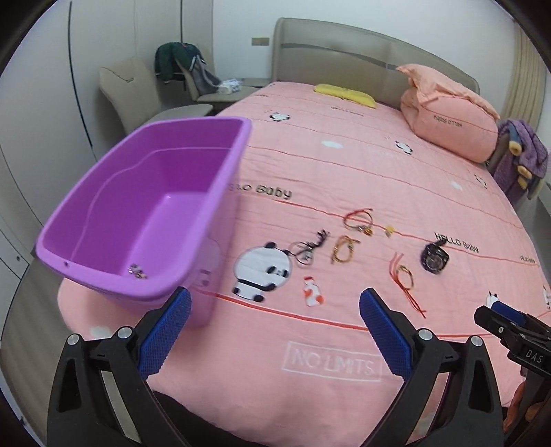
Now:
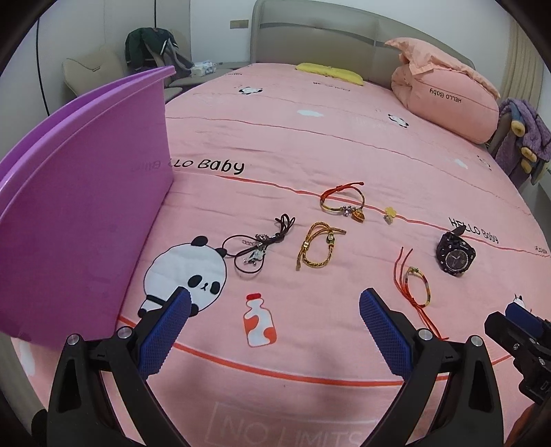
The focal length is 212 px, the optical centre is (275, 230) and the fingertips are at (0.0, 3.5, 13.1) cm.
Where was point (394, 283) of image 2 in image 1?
[389, 274]
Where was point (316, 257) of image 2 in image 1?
[342, 256]
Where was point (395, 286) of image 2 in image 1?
[390, 276]
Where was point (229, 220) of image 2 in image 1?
[287, 232]
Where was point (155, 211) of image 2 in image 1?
[232, 223]
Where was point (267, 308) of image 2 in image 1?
[316, 285]
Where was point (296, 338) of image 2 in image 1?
[334, 302]
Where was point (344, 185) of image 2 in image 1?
[359, 210]
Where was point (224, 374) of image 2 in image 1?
[293, 323]
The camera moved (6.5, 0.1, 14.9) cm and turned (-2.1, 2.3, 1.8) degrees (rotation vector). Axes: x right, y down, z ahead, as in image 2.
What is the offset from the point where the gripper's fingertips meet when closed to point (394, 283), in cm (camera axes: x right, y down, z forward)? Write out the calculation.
In image 1: (389, 274)
Lens distortion: significant, but it mostly cancels in the depth
With the camera's turn undone = (389, 274) rotated by (2.1, -2.3, -1.8) degrees = (379, 262)
Disparity in y = 262 - 283 = -21 px
Pixels from centre = 262 - 230 = 32 px
Depth = (focal length × move down - pixels from centre × move ahead) / disparity = (212 × 0.1 - 32 × 14.9) / (-21) = (21.2 - 476.8) / (-21) = -455.6 / (-21) = 21.7 cm
Right of the camera ≈ 14.1 cm
Down from the camera ≈ 6.4 cm
From the fingertips = (right, down, depth) - fingertips = (14.1, 6.4, 21.7) - (0.0, 3.5, 13.1) = (14.1, 2.9, 8.6) cm
Between the fingers? no
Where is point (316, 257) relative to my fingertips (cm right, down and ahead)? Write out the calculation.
In image 1: (342, 256)
Lens distortion: too large to triangulate
Estimated depth ≈ 23.5 cm
Right of the camera = (x - centre x) × depth / focal length = (316 - 275) × 23.5 / 212 = 4.5 cm
Down from the camera = (y - centre y) × depth / focal length = (257 - 230) × 23.5 / 212 = 3.0 cm
From the fingertips = (right, down, depth) - fingertips = (4.5, 3.0, 23.5) - (0.0, 3.5, 13.1) = (4.5, -0.5, 10.4) cm
Between the fingers? no
